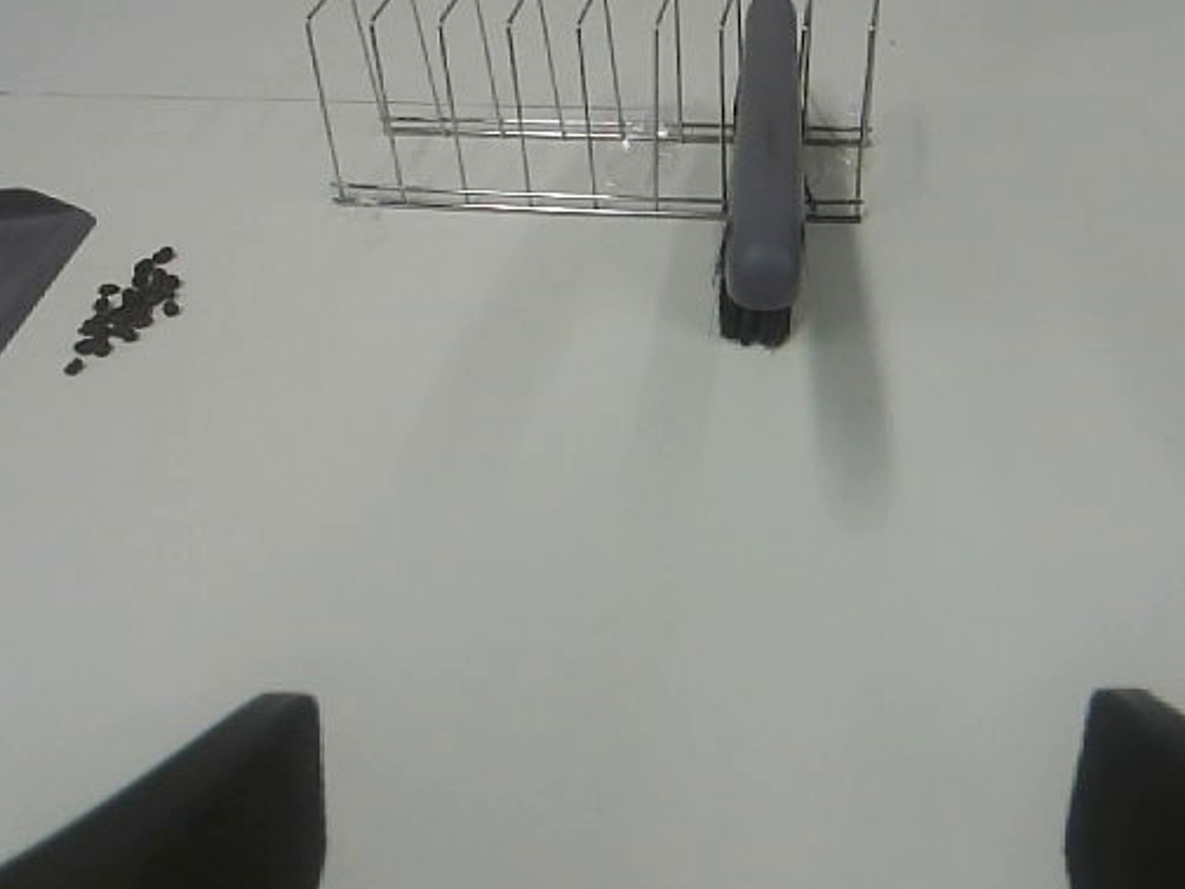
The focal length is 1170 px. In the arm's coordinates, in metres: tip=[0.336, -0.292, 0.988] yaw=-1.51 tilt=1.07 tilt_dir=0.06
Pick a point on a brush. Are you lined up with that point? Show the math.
Brush: at (765, 156)
Spot straight below the gripper: below the picture
Offset right in the picture ≈ 0.039 m
Offset up in the picture ≈ 0.373 m
Picture right, in the arm's axes = (cos(yaw), sin(yaw)) = (cos(-1.51), sin(-1.51)) = (0.061, -0.998)
Picture up, in the arm's axes = (-sin(yaw), cos(yaw)) = (0.998, 0.061)
Move = offset right × picture right + offset up × picture up = 0.039 × (0.061, -0.998) + 0.373 × (0.998, 0.061) = (0.375, -0.016) m
New position = tip + move = (0.336, -0.292) + (0.375, -0.016) = (0.711, -0.308) m
Distance to move = √(0.375² + (-0.016)²) = 0.375 m
Lined up (within 0.02 m)? 0.375 ≥ 0.02, so no
